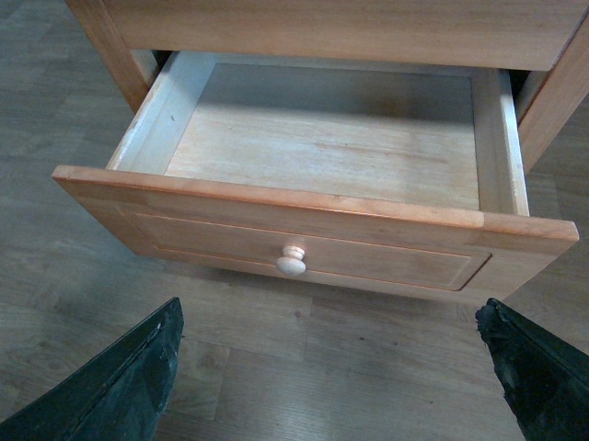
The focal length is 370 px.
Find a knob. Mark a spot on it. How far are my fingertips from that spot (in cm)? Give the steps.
Where the fingertips would meet: pixel (323, 307), depth: about 10.0 cm
Knob: pixel (291, 264), depth: about 29.9 cm
Forward = object depth - fingertip depth = 29.9 - 10.0 = 19.9 cm
Right of the fingertips: about -1.1 cm
Down from the fingertips: about 0.9 cm
Total distance = sqrt(forward^2 + right^2 + down^2) = sqrt(19.9^2 + (-1.1)^2 + 0.9^2) = 20.0 cm
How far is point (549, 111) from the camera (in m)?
0.320
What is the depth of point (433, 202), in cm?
36.7
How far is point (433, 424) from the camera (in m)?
0.528
